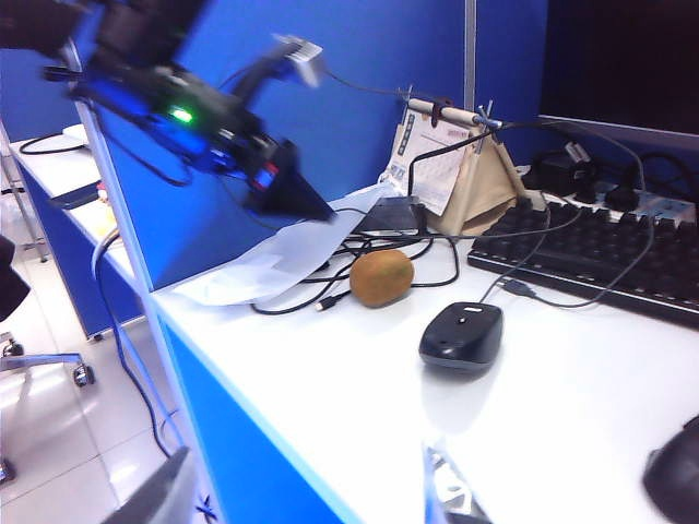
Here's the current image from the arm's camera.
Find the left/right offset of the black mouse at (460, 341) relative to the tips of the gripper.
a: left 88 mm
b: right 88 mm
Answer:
b: right 88 mm
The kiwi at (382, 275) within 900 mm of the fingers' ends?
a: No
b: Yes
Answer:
b: Yes
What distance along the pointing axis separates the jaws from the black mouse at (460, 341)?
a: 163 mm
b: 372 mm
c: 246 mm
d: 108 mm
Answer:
c: 246 mm
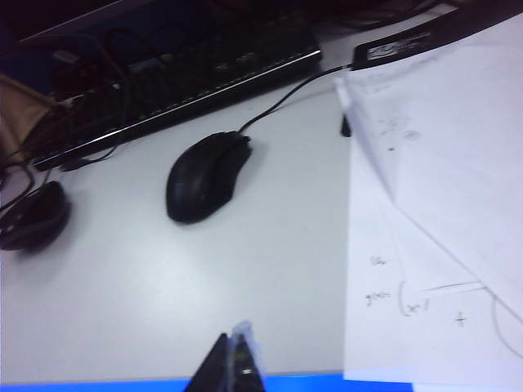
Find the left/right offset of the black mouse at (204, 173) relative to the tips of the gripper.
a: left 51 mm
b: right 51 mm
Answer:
a: left 51 mm
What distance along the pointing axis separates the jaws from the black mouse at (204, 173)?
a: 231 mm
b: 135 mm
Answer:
a: 231 mm
